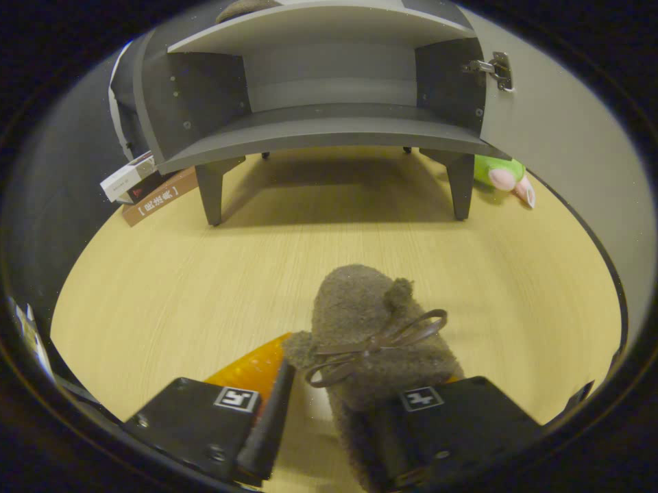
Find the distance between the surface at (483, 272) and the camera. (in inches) 8 inches
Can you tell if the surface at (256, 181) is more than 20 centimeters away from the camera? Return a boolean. true
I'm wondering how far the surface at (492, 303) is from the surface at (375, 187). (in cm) 27 centimeters
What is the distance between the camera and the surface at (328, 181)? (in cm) 38 centimeters
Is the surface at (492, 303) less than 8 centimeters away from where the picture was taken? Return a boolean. false
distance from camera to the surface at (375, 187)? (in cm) 36 centimeters
